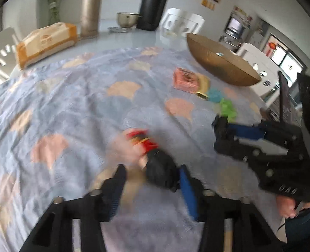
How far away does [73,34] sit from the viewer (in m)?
0.255

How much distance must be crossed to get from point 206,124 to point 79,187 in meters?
0.188

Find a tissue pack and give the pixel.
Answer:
[45,42]

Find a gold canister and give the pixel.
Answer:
(89, 13)

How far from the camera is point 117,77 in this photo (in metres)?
0.212

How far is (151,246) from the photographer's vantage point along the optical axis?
8.0cm

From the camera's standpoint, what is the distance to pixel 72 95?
164 mm

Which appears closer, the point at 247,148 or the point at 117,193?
the point at 117,193

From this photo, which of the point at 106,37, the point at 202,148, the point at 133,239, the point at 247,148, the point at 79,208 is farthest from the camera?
the point at 106,37

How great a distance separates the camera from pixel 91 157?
0.121m

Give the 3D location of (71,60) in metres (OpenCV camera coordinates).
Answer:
(-0.185, -0.152, 0.225)

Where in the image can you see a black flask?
(152,8)

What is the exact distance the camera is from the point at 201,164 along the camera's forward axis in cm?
14.7

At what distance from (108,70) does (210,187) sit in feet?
0.808

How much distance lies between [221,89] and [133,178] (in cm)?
28.0

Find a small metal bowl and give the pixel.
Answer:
(126,19)

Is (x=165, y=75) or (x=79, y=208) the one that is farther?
(x=165, y=75)

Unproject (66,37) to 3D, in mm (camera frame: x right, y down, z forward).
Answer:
(-243, -255, 239)

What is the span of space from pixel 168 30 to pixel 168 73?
59.5 centimetres

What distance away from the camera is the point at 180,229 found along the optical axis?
0.096 metres

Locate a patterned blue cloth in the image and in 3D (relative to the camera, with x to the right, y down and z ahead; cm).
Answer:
(67, 103), at (-12.4, -3.5, 15.4)

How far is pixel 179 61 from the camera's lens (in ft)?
1.027
